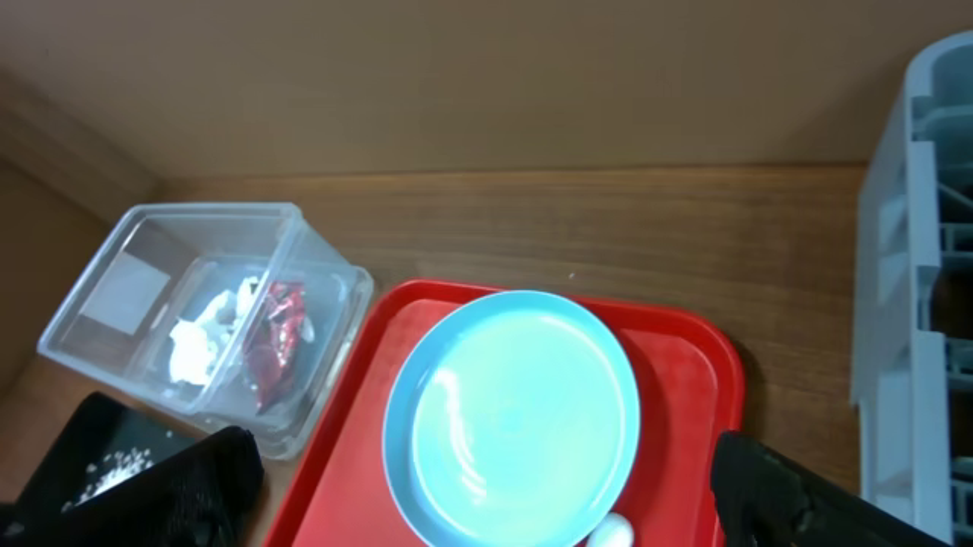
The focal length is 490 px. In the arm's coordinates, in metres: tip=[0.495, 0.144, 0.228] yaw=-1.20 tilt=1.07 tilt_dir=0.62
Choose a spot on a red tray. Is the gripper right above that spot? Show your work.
Red tray: pixel (339, 511)
Where the gripper would land: below the picture
Gap right in the picture ≈ -0.222 m
Gap up in the picture ≈ 0.028 m
Picture right, in the arm's axes = (cos(yaw), sin(yaw)) = (cos(-1.20), sin(-1.20)) = (0.362, -0.932)
Picture up, in the arm's axes = (-sin(yaw), cos(yaw)) = (0.932, 0.362)
Move = gap right × picture right + gap up × picture up = -0.222 × (0.362, -0.932) + 0.028 × (0.932, 0.362) = (-0.054, 0.217) m
Goal = tip + move = (0.495, 0.144) + (-0.054, 0.217) = (0.441, 0.361) m
Length of the move = √((-0.054)² + 0.217²) = 0.224 m
Lined up (within 0.02 m)? 0.224 ≥ 0.02, so no
